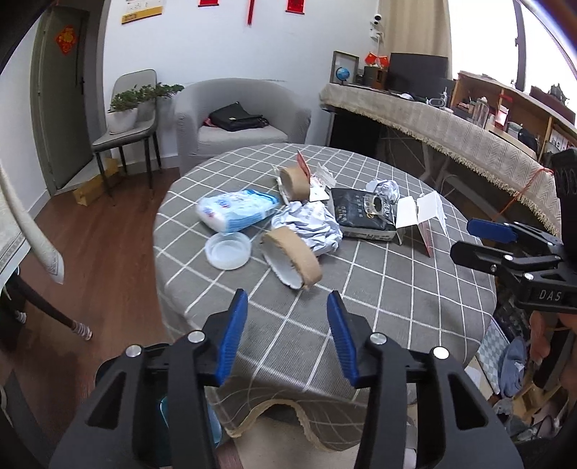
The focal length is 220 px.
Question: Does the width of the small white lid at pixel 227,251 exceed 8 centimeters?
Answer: No

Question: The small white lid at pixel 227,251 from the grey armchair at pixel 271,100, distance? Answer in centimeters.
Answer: About 131.2 centimeters

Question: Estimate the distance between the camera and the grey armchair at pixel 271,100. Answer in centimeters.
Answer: About 117.5 centimeters

